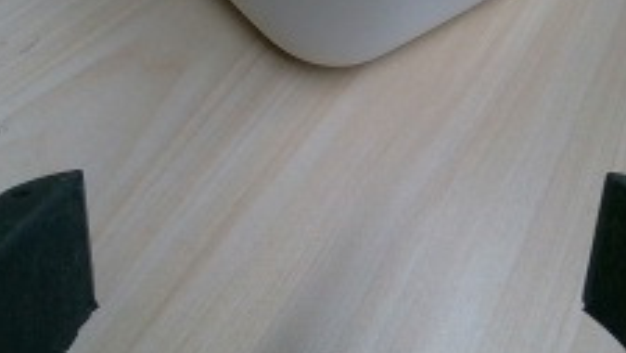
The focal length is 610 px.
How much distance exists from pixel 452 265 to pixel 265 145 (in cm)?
7.3

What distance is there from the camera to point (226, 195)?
0.190 m

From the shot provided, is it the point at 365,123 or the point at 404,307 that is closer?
the point at 404,307

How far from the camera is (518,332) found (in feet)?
0.644

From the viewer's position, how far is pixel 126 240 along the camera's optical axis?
0.174 meters

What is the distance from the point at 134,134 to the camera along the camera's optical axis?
191 mm

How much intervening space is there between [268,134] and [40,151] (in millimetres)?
73

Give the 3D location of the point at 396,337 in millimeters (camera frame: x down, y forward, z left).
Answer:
(48, 183, -25)

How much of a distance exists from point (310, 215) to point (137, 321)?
6.3cm

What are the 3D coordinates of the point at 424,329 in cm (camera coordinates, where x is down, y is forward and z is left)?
(4.7, 18.7, -3.4)

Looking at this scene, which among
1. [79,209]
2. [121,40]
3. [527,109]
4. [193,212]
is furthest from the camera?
[527,109]

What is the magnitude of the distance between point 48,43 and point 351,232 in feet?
0.393

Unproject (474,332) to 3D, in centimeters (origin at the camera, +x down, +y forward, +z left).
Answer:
(4.9, 19.2, -5.0)

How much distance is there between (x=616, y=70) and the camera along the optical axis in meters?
0.275

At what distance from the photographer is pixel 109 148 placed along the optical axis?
18.7cm

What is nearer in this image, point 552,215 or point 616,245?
point 616,245

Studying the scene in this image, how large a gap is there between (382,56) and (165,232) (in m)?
0.113

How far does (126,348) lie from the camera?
16.0 centimetres

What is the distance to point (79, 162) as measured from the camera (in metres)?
0.181

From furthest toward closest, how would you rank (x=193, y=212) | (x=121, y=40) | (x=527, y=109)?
1. (x=527, y=109)
2. (x=121, y=40)
3. (x=193, y=212)

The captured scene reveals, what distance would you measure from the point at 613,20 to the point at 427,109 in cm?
12.7

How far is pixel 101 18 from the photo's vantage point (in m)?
0.210
